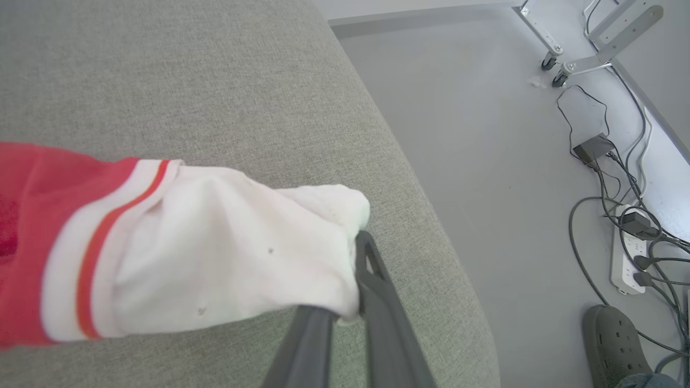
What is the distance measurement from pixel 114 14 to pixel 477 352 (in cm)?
41.2

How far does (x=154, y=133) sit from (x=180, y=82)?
0.177ft

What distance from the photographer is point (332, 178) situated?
0.202m

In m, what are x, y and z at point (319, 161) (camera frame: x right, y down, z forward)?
(-0.018, -0.024, 0.205)

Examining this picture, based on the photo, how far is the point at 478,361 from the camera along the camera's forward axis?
0.169 m

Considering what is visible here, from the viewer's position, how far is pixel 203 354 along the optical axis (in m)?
0.143

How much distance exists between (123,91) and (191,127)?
6.4cm

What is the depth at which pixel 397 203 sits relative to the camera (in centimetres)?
20.6

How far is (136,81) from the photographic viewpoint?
20.6 cm

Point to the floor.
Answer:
(485, 162)

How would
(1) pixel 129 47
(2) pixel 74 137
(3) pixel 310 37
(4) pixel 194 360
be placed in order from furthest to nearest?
1. (3) pixel 310 37
2. (1) pixel 129 47
3. (2) pixel 74 137
4. (4) pixel 194 360

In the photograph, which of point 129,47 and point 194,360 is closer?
point 194,360

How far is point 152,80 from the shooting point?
20.9 centimetres

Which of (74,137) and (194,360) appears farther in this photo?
(74,137)

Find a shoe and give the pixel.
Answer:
(614, 345)

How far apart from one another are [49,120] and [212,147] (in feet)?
0.367

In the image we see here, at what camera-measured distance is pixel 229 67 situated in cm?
23.2

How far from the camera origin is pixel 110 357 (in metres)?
0.135

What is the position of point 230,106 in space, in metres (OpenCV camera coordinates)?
(-0.089, -0.068, 0.211)
